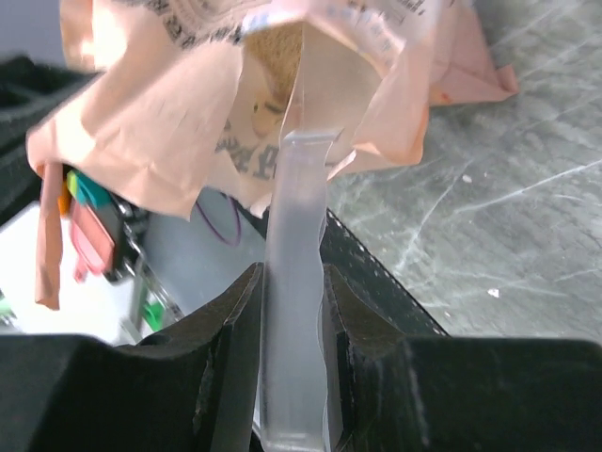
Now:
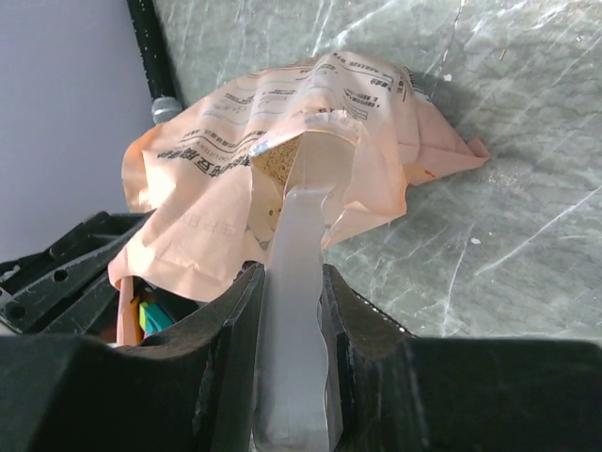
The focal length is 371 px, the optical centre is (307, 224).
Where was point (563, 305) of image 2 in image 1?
[530, 258]
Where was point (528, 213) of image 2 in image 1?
[533, 162]
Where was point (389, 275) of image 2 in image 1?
[363, 193]
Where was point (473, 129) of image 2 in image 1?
[510, 54]
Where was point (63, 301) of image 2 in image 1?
moved
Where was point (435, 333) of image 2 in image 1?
[395, 258]
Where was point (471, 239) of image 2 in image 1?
[463, 176]
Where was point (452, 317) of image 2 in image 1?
[417, 247]
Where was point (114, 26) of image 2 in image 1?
out of view
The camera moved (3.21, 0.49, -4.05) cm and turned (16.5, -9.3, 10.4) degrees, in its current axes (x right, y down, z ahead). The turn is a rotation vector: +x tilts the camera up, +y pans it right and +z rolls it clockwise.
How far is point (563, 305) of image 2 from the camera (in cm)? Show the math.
Same point in image 1: (530, 258)
Lens distortion: small
With the camera's turn undone = (530, 258) rotated by (-16.5, 9.3, -10.4) degrees = (653, 327)
Shift in x = 653 - 563 = 90 px
Pixels from centre = 653 - 307 = 346 px
Depth = (focal length * move right - pixels from centre * move ahead) / shift = (371 * 3.21 - 346 * (-4.05)) / 90 = (1190.91 - (-1401.3)) / 90 = 2592.21 / 90 = 28.8 cm
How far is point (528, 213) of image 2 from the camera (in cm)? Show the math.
Same point in image 1: (533, 162)
Lens distortion: small
With the camera's turn undone = (533, 162) rotated by (-16.5, 9.3, -10.4) degrees = (611, 219)
Shift in x = 611 - 528 = 83 px
Pixels from centre = 611 - 307 = 304 px
Depth = (focal length * move right - pixels from centre * move ahead) / shift = (371 * 3.21 - 304 * (-4.05)) / 83 = (1190.91 - (-1231.2)) / 83 = 2422.11 / 83 = 29.2 cm
